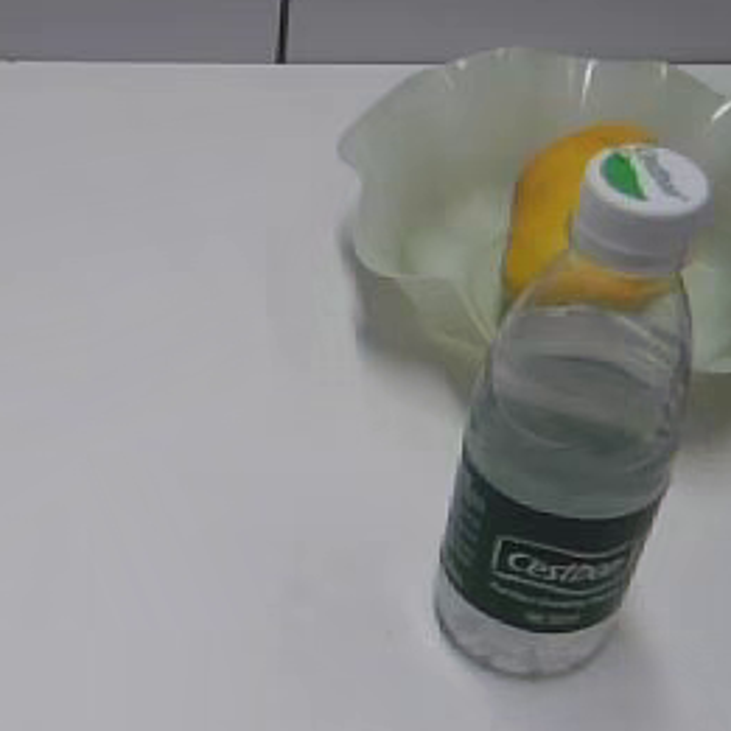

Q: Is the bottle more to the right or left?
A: right
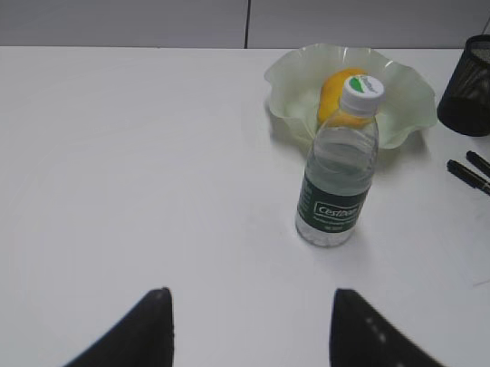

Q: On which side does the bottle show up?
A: right
